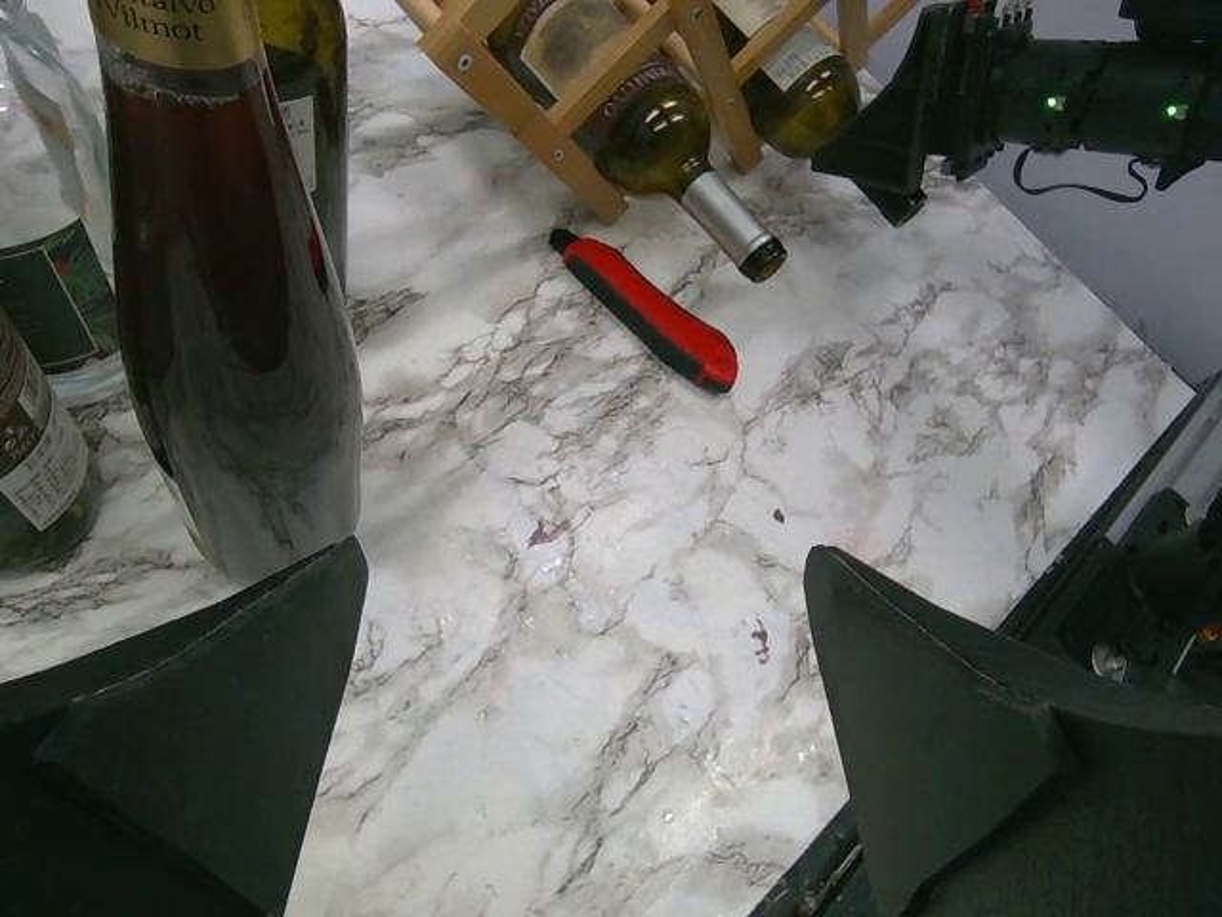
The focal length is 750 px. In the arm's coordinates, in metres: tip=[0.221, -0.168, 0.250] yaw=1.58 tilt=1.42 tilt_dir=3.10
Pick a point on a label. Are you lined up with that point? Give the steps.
Label: at (58, 297)
Going straight down, the gripper lands at: (457, 762)
Error right in the image ≈ -0.189 m
Error up in the image ≈ 0.157 m
Image right, in the arm's axes = (cos(yaw), sin(yaw)) = (cos(1.58), sin(1.58)) = (-0.009, 1.000)
Image up, in the arm's axes = (-sin(yaw), cos(yaw)) = (-1.000, -0.009)
Move = error right × image right + error up × image up = -0.189 × (-0.009, 1.000) + 0.157 × (-1.000, -0.009) = (-0.155, -0.190) m
New position = tip + move = (0.221, -0.168) + (-0.155, -0.190) = (0.066, -0.358) m
Distance to move = √((-0.155)² + (-0.190)²) = 0.245 m
Lined up (within 0.02 m)? 0.245 ≥ 0.02, so no
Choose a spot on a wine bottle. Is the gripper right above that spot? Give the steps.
Wine bottle: at (239, 352)
Going straight down, the gripper lands at: (457, 762)
Error right in the image ≈ -0.089 m
Error up in the image ≈ 0.077 m
Image right, in the arm's axes = (cos(yaw), sin(yaw)) = (cos(1.58), sin(1.58)) = (-0.009, 1.000)
Image up, in the arm's axes = (-sin(yaw), cos(yaw)) = (-1.000, -0.009)
Move = error right × image right + error up × image up = -0.089 × (-0.009, 1.000) + 0.077 × (-1.000, -0.009) = (-0.076, -0.090) m
New position = tip + move = (0.221, -0.168) + (-0.076, -0.090) = (0.145, -0.258) m
Distance to move = √((-0.076)² + (-0.090)²) = 0.118 m
Lined up (within 0.02 m)? 0.118 ≥ 0.02, so no
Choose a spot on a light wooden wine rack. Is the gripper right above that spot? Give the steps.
Light wooden wine rack: at (680, 27)
Going straight down, the gripper lands at: (457, 762)
Error right in the image ≈ 0.066 m
Error up in the image ≈ 0.358 m
Image right, in the arm's axes = (cos(yaw), sin(yaw)) = (cos(1.58), sin(1.58)) = (-0.009, 1.000)
Image up, in the arm's axes = (-sin(yaw), cos(yaw)) = (-1.000, -0.009)
Move = error right × image right + error up × image up = 0.066 × (-0.009, 1.000) + 0.358 × (-1.000, -0.009) = (-0.359, 0.063) m
New position = tip + move = (0.221, -0.168) + (-0.359, 0.063) = (-0.138, -0.105) m
Distance to move = √((-0.359)² + 0.063²) = 0.364 m
Lined up (within 0.02 m)? 0.364 ≥ 0.02, so no
